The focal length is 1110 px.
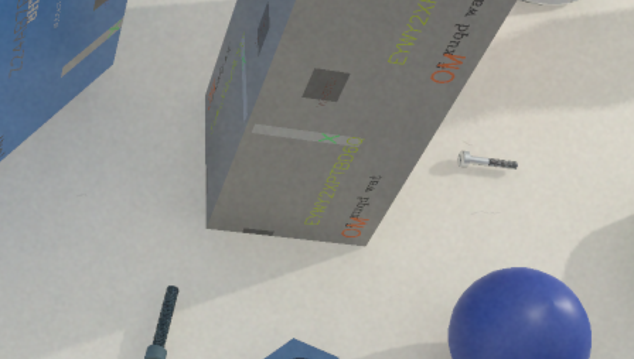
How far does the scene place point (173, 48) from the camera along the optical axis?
1.662 ft

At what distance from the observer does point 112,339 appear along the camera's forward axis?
41.2 cm

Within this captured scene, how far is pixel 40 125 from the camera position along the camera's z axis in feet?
1.50

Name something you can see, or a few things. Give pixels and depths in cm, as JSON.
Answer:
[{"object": "box", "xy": [367, 24], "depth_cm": 36.2}, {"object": "ball", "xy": [520, 338], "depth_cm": 40.8}]

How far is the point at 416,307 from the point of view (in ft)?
1.52

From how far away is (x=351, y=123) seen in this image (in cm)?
40.3

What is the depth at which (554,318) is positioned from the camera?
0.41 m
